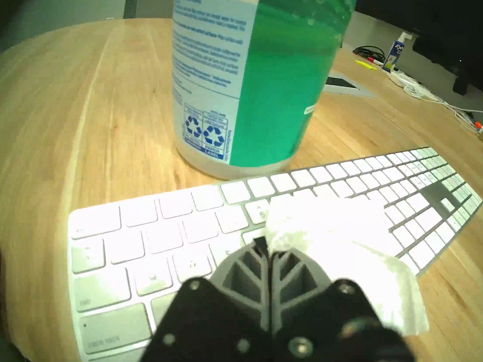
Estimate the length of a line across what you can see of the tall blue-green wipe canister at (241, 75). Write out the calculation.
Physical size ≈ 9.7 cm
Endpoints: (171, 75), (327, 75)
Size in pixels = 327 − 171 = 156 px
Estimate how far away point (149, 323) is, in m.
0.079
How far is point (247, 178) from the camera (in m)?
0.152
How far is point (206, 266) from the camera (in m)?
0.102
